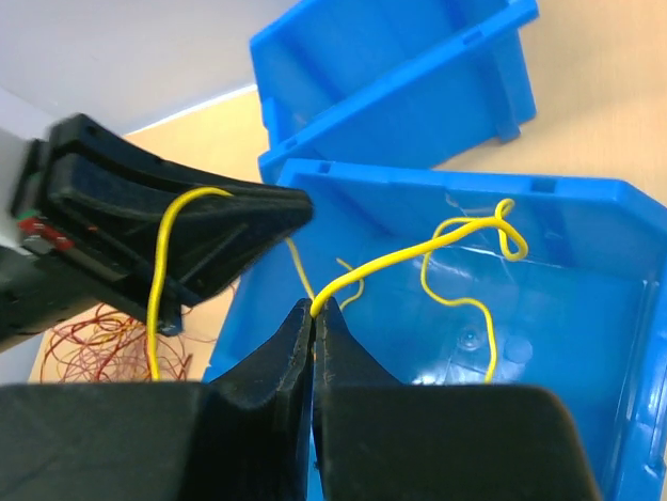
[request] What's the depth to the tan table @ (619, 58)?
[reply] approx. 306 millimeters
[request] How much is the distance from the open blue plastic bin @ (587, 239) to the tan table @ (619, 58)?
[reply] approx. 175 millimeters
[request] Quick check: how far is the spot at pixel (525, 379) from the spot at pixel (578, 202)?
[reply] approx. 131 millimeters
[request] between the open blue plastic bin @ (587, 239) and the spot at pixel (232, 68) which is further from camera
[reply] the spot at pixel (232, 68)
